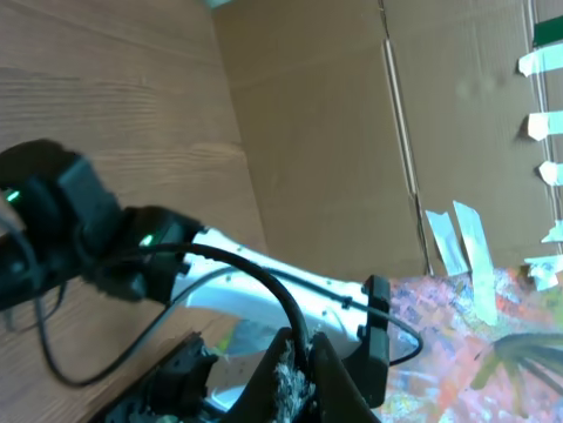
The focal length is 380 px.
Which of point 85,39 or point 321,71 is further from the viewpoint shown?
point 321,71

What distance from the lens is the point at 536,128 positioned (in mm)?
831

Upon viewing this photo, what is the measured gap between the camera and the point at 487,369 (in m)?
0.99

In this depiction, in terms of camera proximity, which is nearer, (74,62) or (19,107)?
(19,107)

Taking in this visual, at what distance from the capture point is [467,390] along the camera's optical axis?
102.2 cm

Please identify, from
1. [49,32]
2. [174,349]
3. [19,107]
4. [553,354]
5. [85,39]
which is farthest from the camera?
[553,354]

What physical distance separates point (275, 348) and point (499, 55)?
97.6cm

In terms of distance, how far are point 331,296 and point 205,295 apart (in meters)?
0.12

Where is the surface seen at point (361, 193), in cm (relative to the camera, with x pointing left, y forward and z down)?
(-21.5, 100.4, -4.8)

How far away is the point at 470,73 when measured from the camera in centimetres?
85.6

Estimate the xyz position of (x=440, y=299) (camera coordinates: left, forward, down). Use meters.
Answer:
(-0.428, 0.996, 0.235)

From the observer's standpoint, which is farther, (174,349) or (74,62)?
(174,349)

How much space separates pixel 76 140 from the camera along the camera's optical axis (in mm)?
601

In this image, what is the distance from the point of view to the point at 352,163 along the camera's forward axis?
1.00 metres

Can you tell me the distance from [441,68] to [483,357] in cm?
75.9

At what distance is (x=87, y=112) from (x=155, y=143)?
15.1 cm

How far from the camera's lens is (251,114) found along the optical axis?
106.7 cm

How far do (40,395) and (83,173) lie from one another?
343mm

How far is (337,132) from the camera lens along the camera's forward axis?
993 mm

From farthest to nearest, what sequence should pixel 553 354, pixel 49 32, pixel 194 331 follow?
pixel 553 354 → pixel 194 331 → pixel 49 32

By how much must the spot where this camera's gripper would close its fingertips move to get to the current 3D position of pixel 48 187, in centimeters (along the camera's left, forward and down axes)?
(18.3, 20.8, -5.2)

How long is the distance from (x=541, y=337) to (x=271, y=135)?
34.72 inches

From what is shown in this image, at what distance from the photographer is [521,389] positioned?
0.97 meters

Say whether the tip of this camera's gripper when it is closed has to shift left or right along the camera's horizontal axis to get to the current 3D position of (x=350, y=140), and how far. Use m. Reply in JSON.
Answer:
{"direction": "right", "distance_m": 0.175}

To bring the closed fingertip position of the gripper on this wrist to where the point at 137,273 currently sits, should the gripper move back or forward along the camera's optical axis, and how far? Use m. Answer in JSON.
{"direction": "forward", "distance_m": 0.236}

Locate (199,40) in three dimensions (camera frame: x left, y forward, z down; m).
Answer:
(0.202, 0.965, -0.427)

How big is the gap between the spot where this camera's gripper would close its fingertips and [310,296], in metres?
0.28
